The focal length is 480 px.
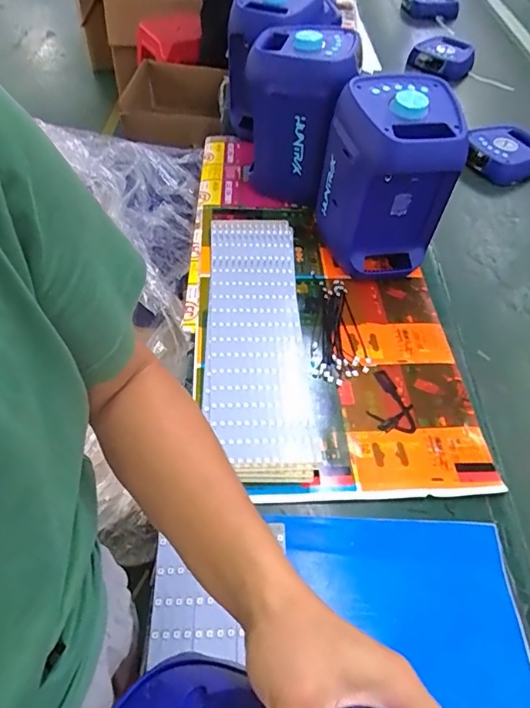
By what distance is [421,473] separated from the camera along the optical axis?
569 millimetres

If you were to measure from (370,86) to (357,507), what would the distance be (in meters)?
0.52

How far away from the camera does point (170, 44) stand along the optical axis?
5.256ft

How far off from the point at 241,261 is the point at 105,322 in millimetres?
470

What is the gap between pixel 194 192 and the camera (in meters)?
1.28

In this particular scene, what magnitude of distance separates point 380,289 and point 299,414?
0.28 m

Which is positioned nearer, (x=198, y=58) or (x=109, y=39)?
(x=198, y=58)

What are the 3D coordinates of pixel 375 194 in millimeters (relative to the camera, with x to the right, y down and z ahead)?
(148, -213, 643)

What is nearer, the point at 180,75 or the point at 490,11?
the point at 490,11

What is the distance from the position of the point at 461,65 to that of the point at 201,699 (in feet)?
4.48

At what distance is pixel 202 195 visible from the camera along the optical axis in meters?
0.86

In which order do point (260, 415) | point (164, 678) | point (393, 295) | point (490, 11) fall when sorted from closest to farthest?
point (164, 678) → point (260, 415) → point (393, 295) → point (490, 11)

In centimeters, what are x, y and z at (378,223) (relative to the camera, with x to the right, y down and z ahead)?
(16.2, -18.7, 68.7)

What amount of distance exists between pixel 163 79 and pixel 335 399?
1.46m

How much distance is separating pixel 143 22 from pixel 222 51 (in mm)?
454

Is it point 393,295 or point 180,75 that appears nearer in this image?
point 393,295

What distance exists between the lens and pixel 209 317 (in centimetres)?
68.9

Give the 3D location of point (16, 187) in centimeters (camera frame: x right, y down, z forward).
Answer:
(-11.5, -7.7, 22.3)

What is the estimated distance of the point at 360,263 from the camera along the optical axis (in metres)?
0.75

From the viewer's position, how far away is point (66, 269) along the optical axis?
0.27 m

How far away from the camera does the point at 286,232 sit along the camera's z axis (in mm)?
797

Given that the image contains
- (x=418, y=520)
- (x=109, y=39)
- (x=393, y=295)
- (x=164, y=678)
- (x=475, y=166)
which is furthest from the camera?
(x=109, y=39)

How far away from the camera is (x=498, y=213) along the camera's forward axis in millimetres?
893
